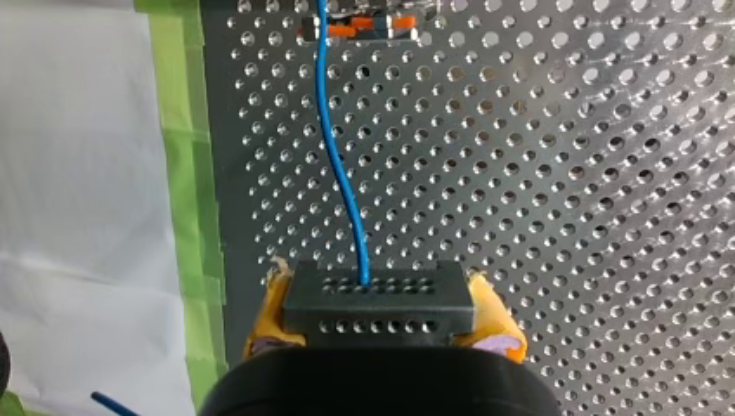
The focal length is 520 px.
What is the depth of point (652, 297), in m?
0.36
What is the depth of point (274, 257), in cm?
42.2
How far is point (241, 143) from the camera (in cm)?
38.7
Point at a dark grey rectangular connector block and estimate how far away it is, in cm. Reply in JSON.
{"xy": [415, 307], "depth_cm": 10.7}
